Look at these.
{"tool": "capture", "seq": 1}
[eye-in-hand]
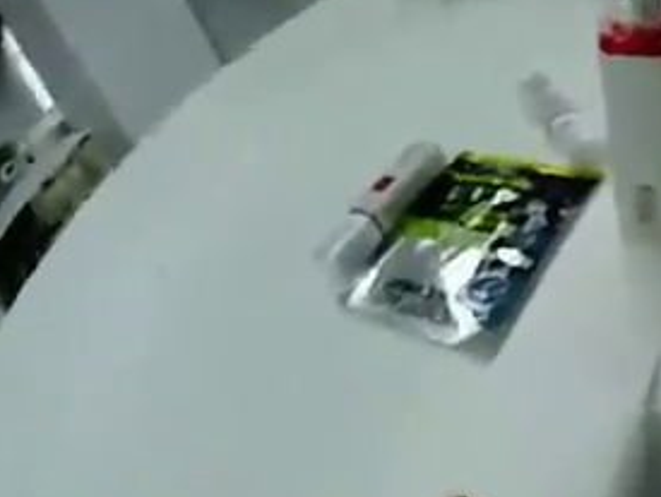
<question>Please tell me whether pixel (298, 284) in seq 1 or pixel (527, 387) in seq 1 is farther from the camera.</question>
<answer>Pixel (298, 284) in seq 1.</answer>
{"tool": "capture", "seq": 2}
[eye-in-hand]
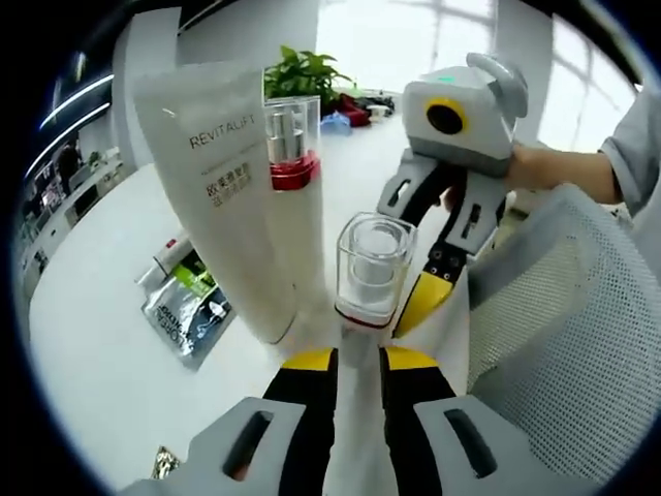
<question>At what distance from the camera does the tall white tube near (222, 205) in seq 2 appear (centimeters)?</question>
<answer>~6.6 cm.</answer>
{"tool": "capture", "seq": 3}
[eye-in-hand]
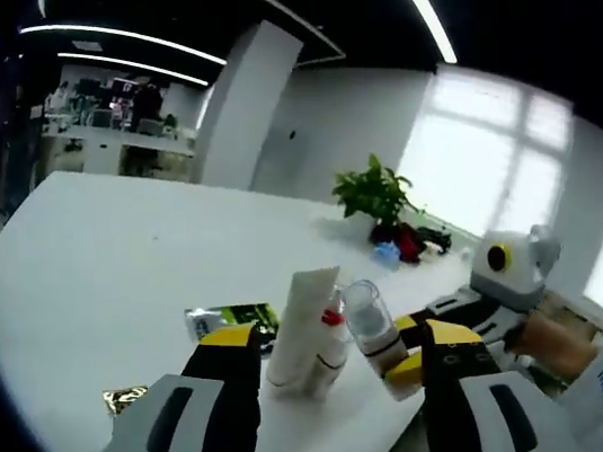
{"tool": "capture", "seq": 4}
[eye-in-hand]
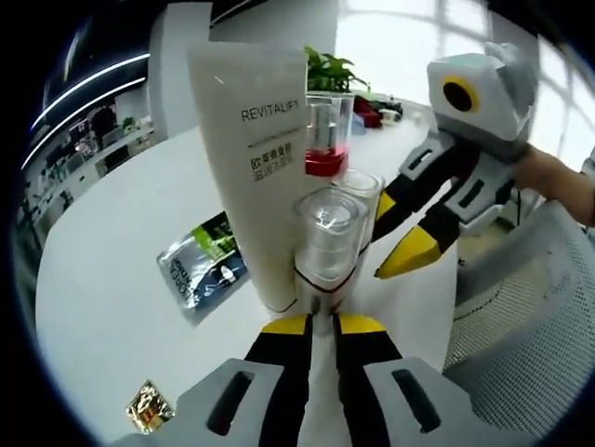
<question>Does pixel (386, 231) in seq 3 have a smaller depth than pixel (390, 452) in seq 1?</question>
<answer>No.</answer>
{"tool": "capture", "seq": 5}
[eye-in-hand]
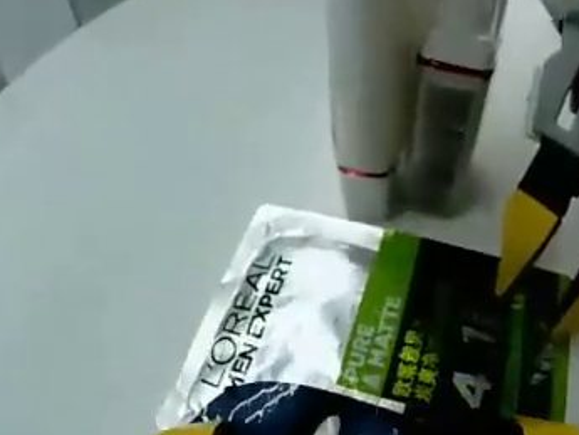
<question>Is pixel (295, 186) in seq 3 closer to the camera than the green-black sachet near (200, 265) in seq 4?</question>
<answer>No.</answer>
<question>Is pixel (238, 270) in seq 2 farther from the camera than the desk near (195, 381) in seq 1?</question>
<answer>No.</answer>
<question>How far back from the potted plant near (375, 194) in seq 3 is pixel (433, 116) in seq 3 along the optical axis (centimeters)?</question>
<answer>~100.0 cm.</answer>
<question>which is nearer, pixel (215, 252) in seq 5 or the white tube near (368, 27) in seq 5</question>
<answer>The white tube near (368, 27) in seq 5.</answer>
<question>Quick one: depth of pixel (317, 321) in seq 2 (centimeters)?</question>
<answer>~18.5 cm.</answer>
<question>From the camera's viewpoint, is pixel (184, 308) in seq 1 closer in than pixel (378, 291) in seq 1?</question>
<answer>No.</answer>
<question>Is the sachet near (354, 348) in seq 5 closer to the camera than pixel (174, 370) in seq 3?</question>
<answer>Yes.</answer>
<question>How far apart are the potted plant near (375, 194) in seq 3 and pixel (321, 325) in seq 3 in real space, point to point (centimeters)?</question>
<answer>~83.0 cm.</answer>
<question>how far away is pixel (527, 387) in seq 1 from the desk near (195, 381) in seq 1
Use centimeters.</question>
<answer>~24.1 cm.</answer>
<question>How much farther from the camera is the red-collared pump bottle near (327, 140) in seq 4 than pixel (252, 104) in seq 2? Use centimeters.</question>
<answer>4.1 cm.</answer>
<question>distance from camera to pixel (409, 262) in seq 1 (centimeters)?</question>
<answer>~32.4 cm.</answer>
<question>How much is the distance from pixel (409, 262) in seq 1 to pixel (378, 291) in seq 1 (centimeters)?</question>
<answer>~2.7 cm.</answer>
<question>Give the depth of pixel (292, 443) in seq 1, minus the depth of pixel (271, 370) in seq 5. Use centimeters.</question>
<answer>14.5 cm.</answer>
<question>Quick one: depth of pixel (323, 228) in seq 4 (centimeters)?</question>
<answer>~7.6 cm.</answer>
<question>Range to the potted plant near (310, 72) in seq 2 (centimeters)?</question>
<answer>~60.5 cm.</answer>
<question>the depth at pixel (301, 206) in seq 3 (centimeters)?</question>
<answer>~131.6 cm.</answer>
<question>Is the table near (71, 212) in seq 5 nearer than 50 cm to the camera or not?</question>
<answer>Yes.</answer>
